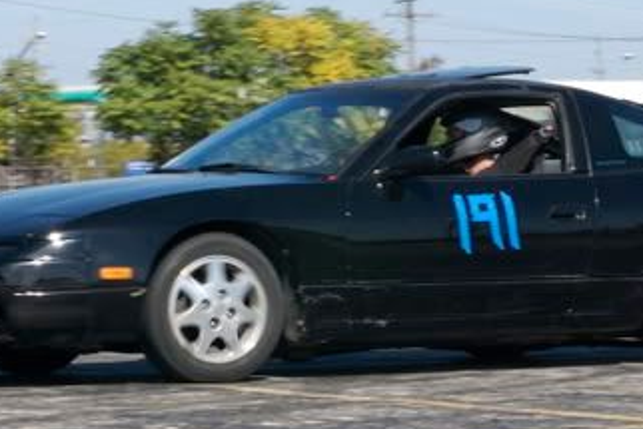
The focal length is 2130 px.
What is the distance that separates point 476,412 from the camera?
8.07 m

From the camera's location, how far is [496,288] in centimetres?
966

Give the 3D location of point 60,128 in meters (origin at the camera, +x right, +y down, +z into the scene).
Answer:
(-8.31, -2.74, 67.95)

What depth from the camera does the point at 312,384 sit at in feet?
30.6

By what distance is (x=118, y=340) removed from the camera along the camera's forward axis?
354 inches

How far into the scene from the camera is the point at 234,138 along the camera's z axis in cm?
1020

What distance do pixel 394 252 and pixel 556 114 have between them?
1.29 m

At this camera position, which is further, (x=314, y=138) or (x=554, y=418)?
(x=314, y=138)

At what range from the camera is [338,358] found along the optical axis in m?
11.1

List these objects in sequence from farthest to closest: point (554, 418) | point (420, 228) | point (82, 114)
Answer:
1. point (82, 114)
2. point (420, 228)
3. point (554, 418)

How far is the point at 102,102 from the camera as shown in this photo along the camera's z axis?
6253 cm

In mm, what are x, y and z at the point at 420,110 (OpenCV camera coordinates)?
(459, -482, 9866)

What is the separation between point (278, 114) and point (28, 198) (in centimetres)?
144

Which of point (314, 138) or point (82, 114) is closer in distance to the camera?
point (314, 138)

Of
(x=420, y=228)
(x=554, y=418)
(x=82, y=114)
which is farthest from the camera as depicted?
(x=82, y=114)

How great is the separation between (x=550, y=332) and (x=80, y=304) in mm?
2312

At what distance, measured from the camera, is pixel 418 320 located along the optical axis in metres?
9.52

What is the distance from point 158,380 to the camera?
31.2 feet

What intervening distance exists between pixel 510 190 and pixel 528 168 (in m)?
0.31

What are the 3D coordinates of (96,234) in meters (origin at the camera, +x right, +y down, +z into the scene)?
(-0.94, 0.08, 8.91)

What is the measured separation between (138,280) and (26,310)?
50 cm

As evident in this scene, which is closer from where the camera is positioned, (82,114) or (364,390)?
(364,390)

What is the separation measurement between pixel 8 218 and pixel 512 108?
8.44 ft
